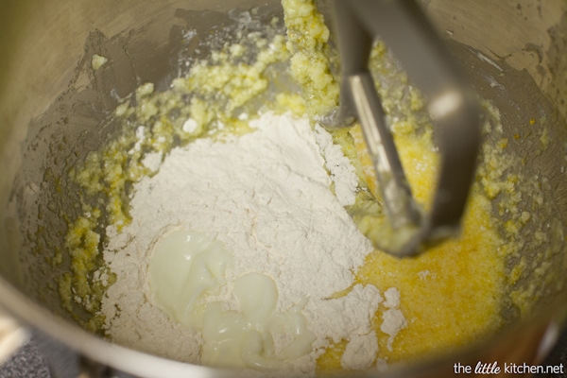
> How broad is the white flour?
11.0cm
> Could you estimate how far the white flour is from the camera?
32.7cm
